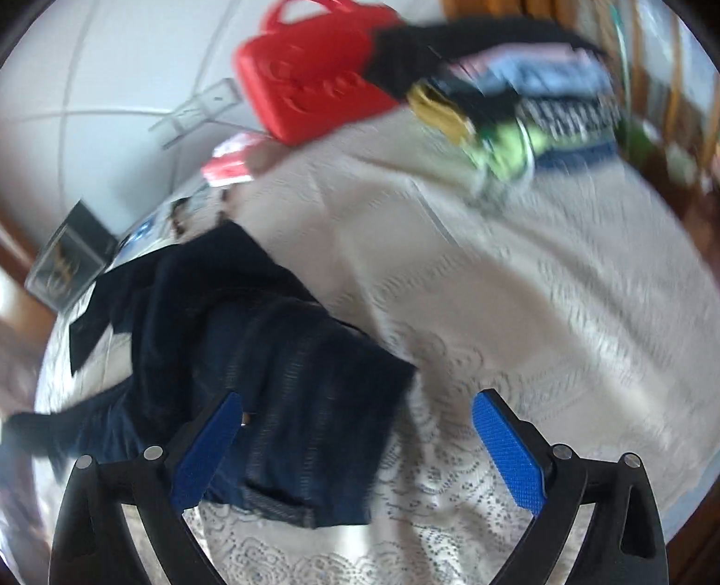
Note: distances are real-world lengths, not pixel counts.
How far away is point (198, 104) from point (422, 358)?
0.734 meters

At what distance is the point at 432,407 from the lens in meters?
0.183

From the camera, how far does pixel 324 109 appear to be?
39.6 centimetres

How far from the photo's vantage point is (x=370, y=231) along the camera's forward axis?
0.290m

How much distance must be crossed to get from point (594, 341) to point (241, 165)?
1.639 ft

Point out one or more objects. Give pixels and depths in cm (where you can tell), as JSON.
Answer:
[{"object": "jeans", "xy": [290, 363]}, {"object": "red case", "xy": [313, 70], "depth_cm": 33.5}]

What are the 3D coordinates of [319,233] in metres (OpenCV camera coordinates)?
(-0.045, -0.066, 0.310)

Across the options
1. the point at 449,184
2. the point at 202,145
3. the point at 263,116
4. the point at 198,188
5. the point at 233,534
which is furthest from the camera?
the point at 202,145

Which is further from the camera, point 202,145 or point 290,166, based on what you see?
point 202,145

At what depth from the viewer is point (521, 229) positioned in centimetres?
24.3

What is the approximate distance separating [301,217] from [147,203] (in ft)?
2.082

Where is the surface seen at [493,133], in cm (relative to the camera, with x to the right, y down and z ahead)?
(14.5, -17.6, 25.2)

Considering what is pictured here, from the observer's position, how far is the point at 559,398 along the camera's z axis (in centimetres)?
15.7

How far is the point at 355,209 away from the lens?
1.037 feet

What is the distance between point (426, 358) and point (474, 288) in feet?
0.238

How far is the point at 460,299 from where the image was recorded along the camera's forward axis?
0.729 feet

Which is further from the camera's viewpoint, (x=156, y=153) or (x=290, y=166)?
(x=156, y=153)

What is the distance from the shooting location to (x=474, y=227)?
0.255 meters
